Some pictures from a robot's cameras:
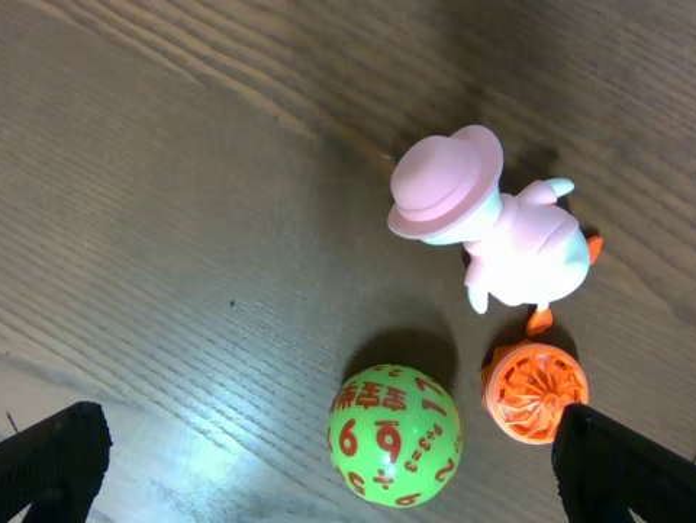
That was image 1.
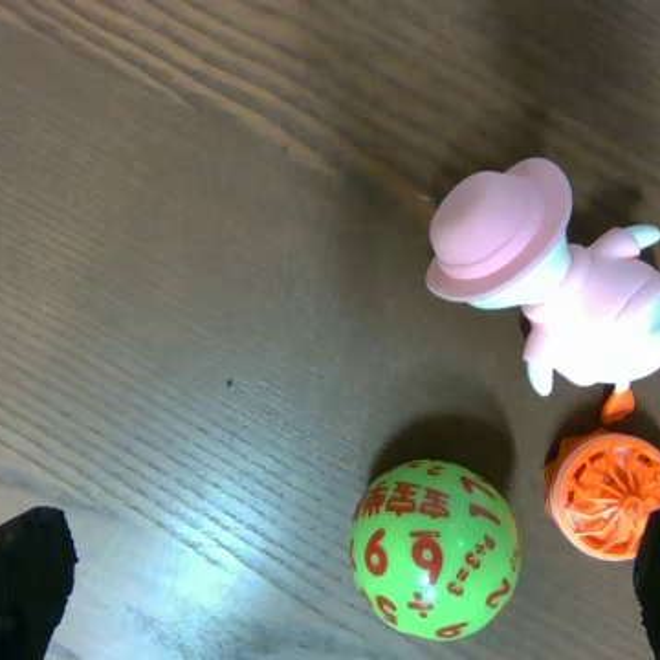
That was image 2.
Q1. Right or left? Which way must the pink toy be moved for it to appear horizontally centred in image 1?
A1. Left.

